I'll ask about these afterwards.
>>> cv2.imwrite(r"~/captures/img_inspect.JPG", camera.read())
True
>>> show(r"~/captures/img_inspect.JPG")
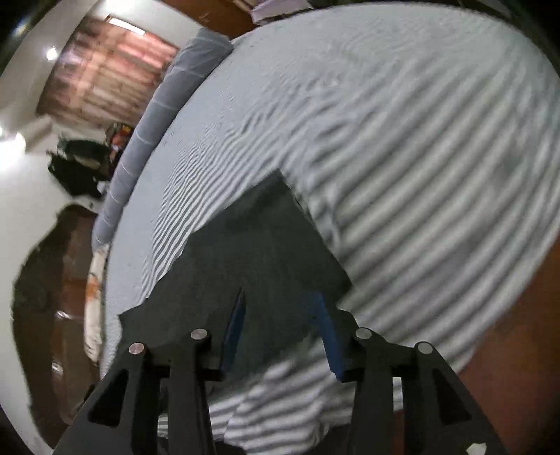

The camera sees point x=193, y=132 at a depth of 460 millimeters.
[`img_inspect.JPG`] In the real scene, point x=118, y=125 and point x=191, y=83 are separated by 2894 millimeters, point to point.
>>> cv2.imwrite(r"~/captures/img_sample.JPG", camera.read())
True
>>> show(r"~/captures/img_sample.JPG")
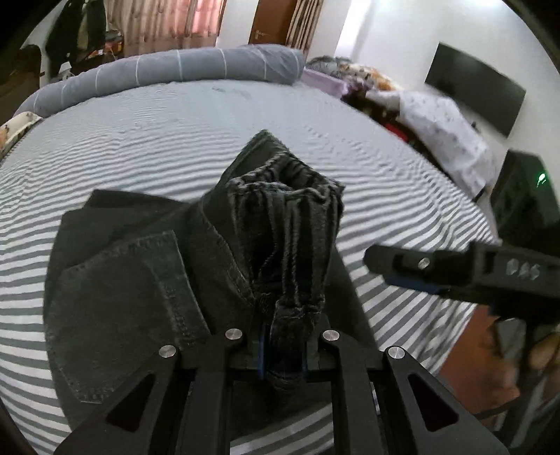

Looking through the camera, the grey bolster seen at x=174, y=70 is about 612 millimeters away.
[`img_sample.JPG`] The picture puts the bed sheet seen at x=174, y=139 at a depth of 309 millimeters.
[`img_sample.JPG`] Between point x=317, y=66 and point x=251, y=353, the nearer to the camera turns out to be point x=251, y=353.
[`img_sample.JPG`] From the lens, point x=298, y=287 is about 77 millimeters away.
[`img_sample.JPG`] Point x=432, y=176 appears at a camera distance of 507 millimeters.
